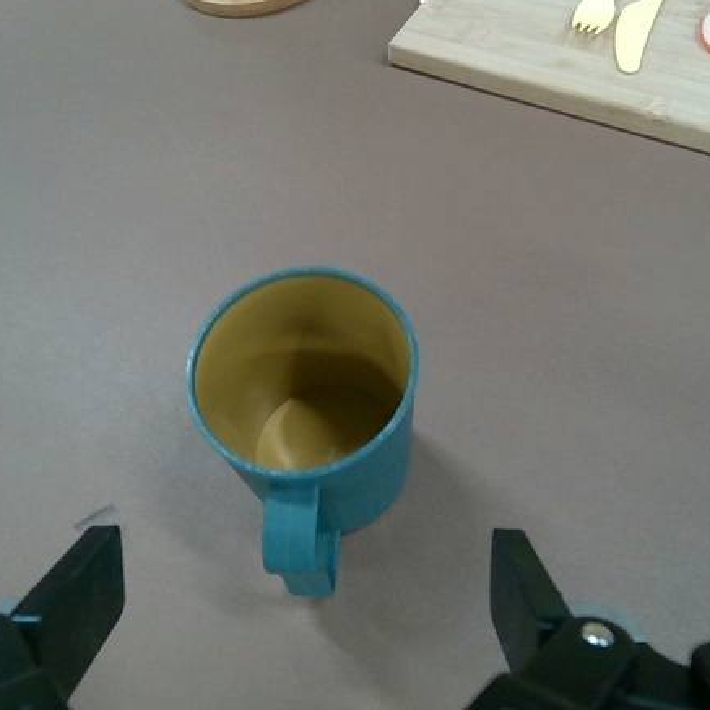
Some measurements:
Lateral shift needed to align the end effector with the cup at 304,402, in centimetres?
It's 1 cm to the left.
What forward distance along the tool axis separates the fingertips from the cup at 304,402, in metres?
0.16 m or so.
